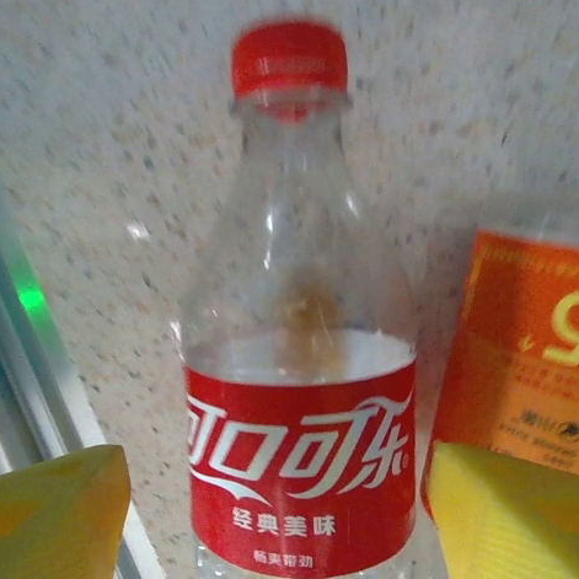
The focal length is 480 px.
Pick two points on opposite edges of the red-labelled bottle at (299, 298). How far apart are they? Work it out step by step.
Physical size ≈ 7.8 cm
Endpoints: (183, 298), (412, 298)
Apparent size = 412 - 183 = 229 px
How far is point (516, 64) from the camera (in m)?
0.144
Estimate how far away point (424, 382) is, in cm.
15.9
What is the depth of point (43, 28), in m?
0.169
